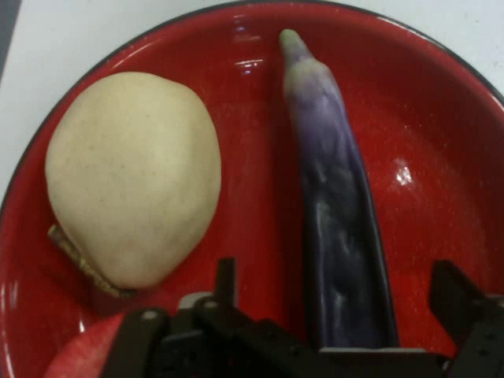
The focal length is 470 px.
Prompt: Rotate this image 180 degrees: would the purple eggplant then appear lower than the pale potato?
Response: No.

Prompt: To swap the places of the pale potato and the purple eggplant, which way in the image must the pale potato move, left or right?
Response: Right.

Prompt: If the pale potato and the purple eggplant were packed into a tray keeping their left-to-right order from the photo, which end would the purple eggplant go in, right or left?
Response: Right.

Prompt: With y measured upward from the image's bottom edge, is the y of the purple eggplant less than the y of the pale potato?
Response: Yes.

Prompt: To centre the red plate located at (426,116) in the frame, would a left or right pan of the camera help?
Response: Right.

